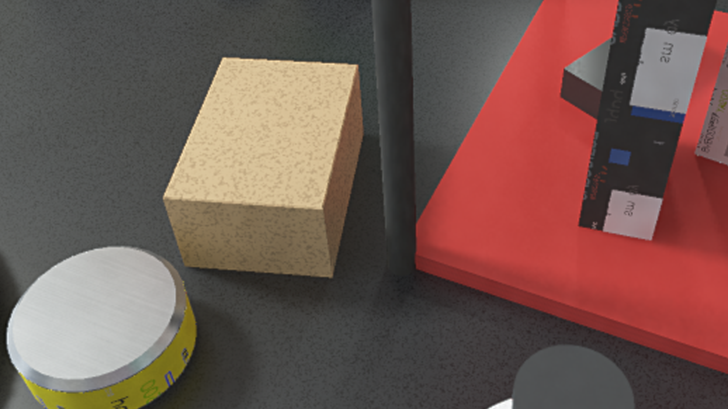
**What distance is there between the spot at pixel (263, 307) and the spot at pixel (93, 333), in cm? Answer in a sentence.**
The real-world distance between the spot at pixel (263, 307) and the spot at pixel (93, 333) is approximately 8.8 cm.

**Please tell me the depth of the spot at pixel (169, 10) as seen from the camera. [cm] Answer in a sentence.**
The range from the camera to the spot at pixel (169, 10) is 65.6 cm.

**Would you say the spot at pixel (263, 307) lies more than 90 cm from where the camera is?**
Nope.

**hey which is further back, the spot at pixel (93, 333) or the spot at pixel (335, 110)
Answer in a sentence.**
Between the spot at pixel (93, 333) and the spot at pixel (335, 110), the one lying at greater depth is the spot at pixel (335, 110).

